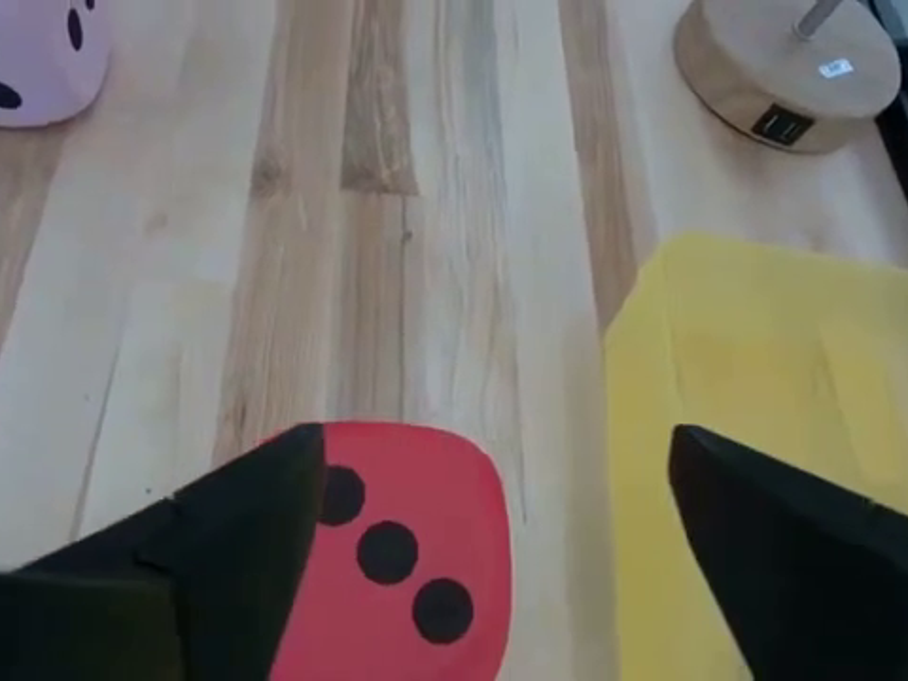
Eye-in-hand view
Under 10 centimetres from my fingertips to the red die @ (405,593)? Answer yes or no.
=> Yes.
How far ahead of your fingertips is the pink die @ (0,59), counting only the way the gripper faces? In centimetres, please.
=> Close to 18.2 centimetres.
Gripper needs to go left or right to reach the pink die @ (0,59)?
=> The answer is left.
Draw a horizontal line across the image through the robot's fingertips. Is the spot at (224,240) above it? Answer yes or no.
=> Yes.
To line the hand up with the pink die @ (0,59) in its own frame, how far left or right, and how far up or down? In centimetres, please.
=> Shift 19.4 centimetres left and 7.6 centimetres up.
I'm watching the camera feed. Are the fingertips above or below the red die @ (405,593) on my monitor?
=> In the image, the fingertips are above the red die @ (405,593).
